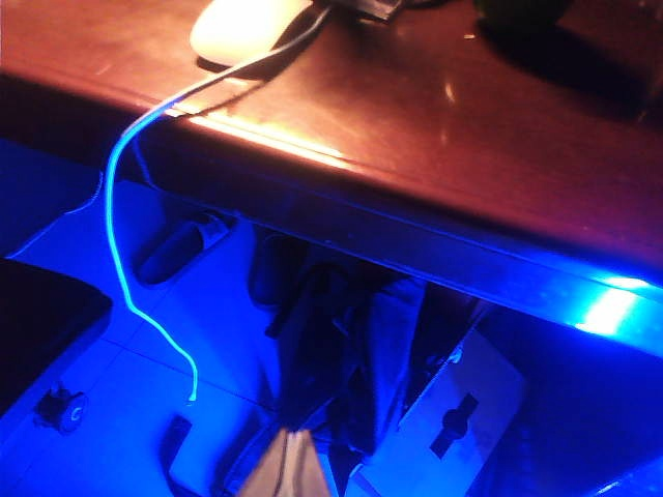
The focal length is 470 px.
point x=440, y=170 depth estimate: 25.9 cm
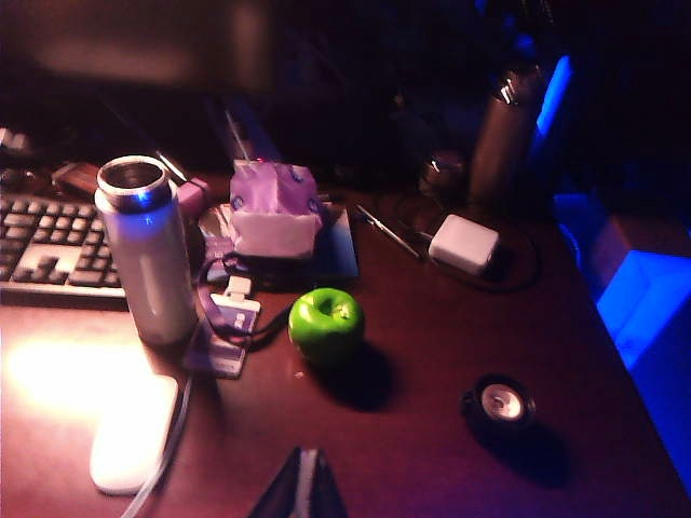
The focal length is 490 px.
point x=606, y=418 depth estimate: 52.4 cm
